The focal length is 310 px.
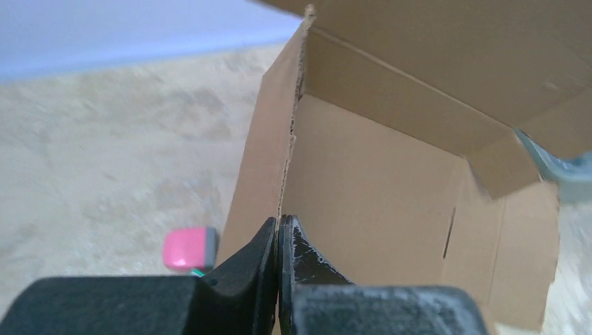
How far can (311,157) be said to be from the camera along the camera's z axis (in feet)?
0.936

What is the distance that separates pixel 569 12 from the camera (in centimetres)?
19.5

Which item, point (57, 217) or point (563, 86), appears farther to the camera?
point (57, 217)

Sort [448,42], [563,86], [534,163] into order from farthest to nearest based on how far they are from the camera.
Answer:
[534,163] > [563,86] > [448,42]

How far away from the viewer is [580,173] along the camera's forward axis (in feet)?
1.126

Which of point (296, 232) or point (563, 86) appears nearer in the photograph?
point (296, 232)

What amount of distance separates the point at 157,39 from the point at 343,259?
44.1 centimetres

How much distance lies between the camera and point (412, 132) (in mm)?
334

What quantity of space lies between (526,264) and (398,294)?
435 millimetres

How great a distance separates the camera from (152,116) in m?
0.419

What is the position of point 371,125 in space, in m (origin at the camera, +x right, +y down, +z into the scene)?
(0.079, -0.044, 0.318)

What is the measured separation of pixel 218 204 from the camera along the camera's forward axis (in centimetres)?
36.6

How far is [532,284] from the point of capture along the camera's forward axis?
349 mm

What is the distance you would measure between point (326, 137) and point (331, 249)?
10.6cm

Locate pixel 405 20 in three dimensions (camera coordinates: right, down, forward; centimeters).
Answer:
(7.5, -10.1, 20.7)

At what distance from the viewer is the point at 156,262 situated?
31.8 cm

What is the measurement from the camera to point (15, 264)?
295 millimetres

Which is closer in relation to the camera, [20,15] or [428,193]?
[428,193]

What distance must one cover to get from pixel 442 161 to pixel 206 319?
1.232 ft

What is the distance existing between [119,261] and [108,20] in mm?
341

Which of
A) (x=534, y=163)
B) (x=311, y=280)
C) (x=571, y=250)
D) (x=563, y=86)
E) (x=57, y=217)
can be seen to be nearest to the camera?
(x=311, y=280)

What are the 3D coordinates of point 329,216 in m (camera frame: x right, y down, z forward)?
(0.031, 0.046, 0.288)

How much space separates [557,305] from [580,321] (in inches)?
1.16
